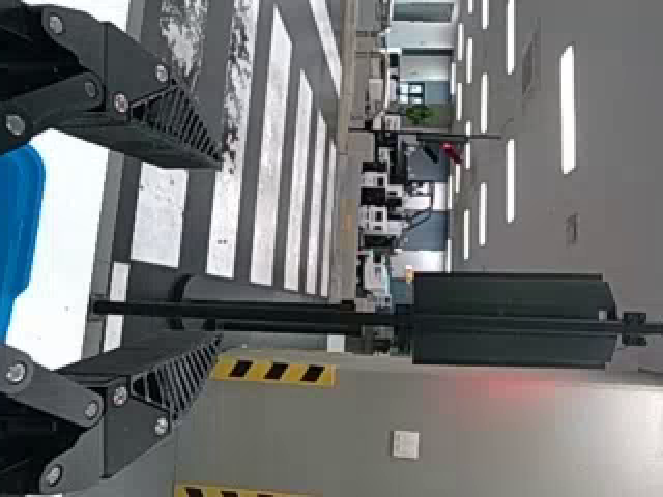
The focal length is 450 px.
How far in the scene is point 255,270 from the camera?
3471 millimetres

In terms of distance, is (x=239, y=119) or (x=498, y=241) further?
(x=498, y=241)

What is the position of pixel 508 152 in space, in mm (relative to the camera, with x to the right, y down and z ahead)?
(2824, -1534, 6912)

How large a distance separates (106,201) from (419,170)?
8.867 metres

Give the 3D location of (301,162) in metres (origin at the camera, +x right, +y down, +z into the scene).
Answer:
(-0.300, -0.901, 4.754)

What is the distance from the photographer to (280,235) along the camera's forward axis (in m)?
4.102

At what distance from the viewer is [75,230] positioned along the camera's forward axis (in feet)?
1.812

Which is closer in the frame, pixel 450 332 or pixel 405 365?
pixel 450 332

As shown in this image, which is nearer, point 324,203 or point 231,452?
point 231,452

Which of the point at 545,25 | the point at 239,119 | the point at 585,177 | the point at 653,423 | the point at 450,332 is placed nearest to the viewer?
the point at 450,332

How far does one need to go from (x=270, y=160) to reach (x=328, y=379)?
2024 millimetres

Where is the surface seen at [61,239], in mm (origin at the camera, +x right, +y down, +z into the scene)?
(-302, -11, 531)

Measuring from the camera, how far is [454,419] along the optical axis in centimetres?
216.4

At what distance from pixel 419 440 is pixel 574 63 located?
3.930 metres

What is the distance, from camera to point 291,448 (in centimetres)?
226.2

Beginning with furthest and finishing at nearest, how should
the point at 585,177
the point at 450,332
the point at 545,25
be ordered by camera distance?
the point at 545,25 > the point at 585,177 > the point at 450,332

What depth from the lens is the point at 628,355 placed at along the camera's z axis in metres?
2.957

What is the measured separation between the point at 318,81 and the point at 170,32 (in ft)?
11.264

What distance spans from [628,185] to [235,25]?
114.43 inches

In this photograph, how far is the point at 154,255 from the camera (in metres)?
2.124

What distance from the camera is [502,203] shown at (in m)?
7.432

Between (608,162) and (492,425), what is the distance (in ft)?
8.072

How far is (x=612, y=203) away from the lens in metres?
3.286
